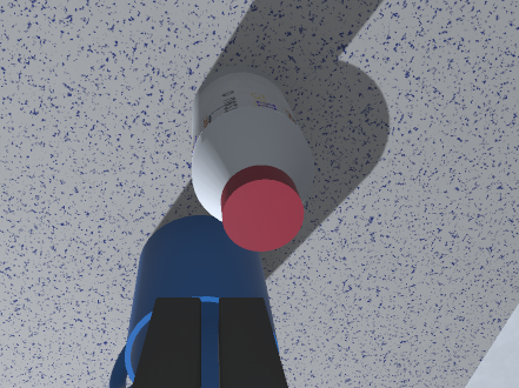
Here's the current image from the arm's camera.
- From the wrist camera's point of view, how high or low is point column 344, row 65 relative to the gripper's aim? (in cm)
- 1.3 centimetres up
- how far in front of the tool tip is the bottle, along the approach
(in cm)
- about 10.3 centimetres
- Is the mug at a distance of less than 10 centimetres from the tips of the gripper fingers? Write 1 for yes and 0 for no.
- 0
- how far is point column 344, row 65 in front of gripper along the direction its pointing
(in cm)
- about 20.9 centimetres
